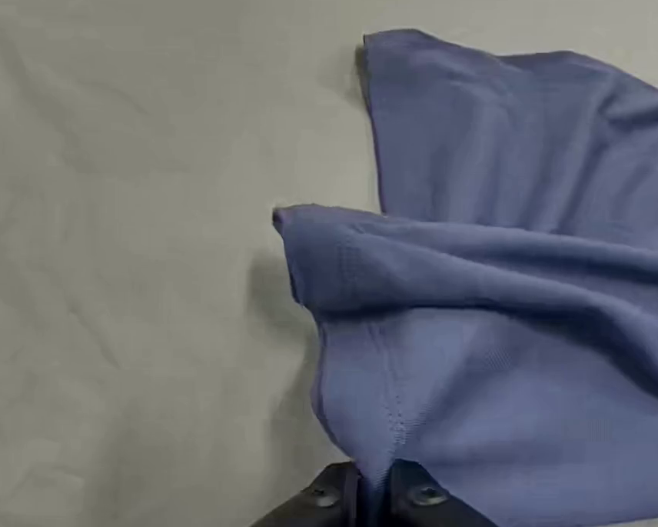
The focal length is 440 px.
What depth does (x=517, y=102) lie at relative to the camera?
0.26m

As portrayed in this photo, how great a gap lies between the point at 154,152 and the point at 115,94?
0.07 metres

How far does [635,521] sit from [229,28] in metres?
0.40

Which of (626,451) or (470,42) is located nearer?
(626,451)

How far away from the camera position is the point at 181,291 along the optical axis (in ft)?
0.64

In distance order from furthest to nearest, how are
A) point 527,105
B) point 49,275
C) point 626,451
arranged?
1. point 527,105
2. point 49,275
3. point 626,451

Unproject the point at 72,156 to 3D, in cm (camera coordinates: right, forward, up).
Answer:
(-15.3, 22.9, 6.3)

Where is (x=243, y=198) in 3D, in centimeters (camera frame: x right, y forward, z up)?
(-4.3, 21.7, 3.3)

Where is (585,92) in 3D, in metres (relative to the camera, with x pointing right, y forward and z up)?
(0.182, 0.264, 0.125)

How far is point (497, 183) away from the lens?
22.9cm

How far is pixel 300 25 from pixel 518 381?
29.5cm

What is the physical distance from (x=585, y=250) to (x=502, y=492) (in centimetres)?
12.8

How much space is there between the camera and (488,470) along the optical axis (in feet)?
0.50

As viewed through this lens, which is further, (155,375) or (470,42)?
(470,42)

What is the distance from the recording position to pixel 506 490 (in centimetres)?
14.8

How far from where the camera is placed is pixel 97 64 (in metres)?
0.28

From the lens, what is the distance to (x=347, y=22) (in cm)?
31.6

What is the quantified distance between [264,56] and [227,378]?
21.9cm

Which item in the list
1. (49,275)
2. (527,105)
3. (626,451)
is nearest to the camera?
(626,451)

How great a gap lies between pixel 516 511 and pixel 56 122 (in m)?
0.33

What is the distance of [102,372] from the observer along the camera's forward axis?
0.18 m

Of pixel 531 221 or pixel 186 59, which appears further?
pixel 186 59

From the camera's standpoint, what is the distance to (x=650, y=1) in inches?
18.03
